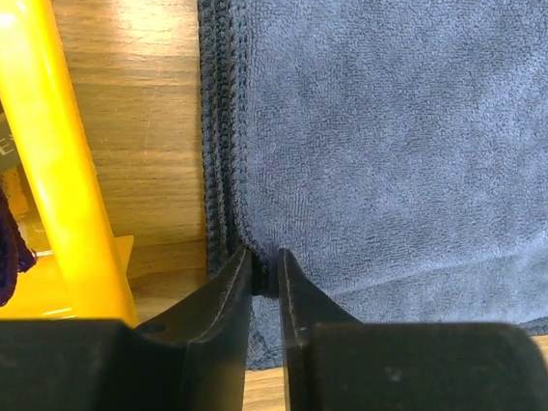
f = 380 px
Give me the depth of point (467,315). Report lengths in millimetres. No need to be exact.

201 millimetres

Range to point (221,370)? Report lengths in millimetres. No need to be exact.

75 millimetres

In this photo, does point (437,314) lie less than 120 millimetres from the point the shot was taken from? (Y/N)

N

